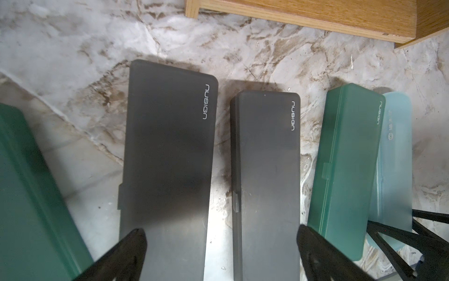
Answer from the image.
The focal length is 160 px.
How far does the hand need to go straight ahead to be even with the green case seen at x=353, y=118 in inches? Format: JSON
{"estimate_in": 4.5}
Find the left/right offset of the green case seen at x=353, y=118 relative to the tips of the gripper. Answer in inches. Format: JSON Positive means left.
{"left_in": -6.0}
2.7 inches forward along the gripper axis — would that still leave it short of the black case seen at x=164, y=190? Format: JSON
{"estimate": false}
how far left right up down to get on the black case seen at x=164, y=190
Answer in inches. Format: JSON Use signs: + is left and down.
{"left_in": 1.8, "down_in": -0.1}
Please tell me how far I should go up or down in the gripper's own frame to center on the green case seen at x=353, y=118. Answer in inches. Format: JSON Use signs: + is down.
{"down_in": -1.3}
